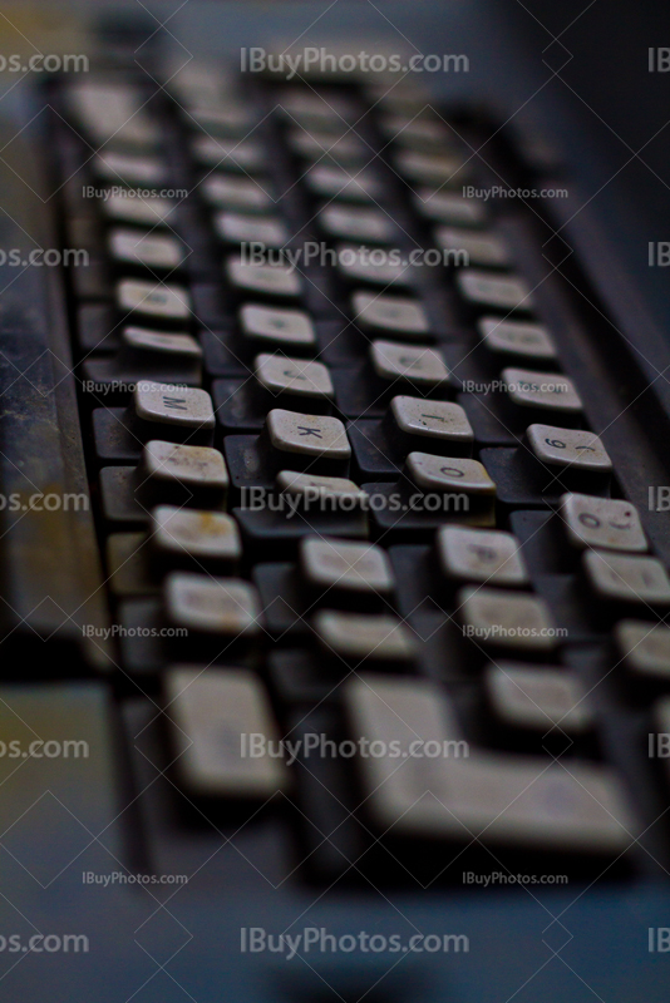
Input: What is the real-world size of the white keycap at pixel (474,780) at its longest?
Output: 3.2 cm.
